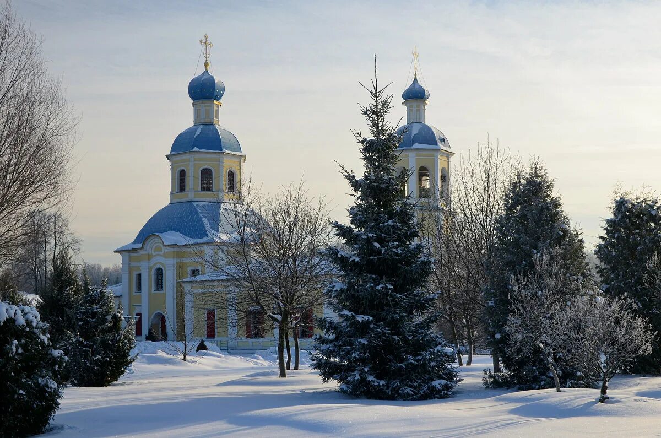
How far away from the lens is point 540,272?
18750 mm

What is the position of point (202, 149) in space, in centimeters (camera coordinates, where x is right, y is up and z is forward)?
(-782, 429, 4475)

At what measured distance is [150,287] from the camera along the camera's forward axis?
44344 mm

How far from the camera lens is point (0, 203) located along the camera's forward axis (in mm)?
17797

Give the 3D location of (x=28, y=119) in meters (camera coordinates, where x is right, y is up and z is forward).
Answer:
(-7.67, 2.53, 18.53)

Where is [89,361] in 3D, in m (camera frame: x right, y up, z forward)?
(-6.96, -4.10, 21.06)

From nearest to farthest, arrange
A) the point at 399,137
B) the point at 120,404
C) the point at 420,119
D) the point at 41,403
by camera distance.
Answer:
the point at 41,403, the point at 120,404, the point at 399,137, the point at 420,119

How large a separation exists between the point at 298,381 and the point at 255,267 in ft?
14.9

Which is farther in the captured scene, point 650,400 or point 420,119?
point 420,119

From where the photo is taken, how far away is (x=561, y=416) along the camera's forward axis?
539 inches

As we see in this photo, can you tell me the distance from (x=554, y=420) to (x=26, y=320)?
902cm

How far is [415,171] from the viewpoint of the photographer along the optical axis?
38.7 m

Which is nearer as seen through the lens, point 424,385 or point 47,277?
point 424,385

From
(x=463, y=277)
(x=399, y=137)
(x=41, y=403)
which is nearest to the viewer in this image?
(x=41, y=403)

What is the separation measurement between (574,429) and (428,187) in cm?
2699

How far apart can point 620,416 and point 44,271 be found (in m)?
44.2

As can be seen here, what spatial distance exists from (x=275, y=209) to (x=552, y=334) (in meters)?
11.3

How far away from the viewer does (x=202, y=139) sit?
45.1 metres

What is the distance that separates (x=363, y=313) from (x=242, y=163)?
30994 millimetres

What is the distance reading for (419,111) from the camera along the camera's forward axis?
41.0 m

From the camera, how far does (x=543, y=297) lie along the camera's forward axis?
1739cm

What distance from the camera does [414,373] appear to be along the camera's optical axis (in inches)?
635

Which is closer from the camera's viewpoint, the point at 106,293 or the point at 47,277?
the point at 106,293
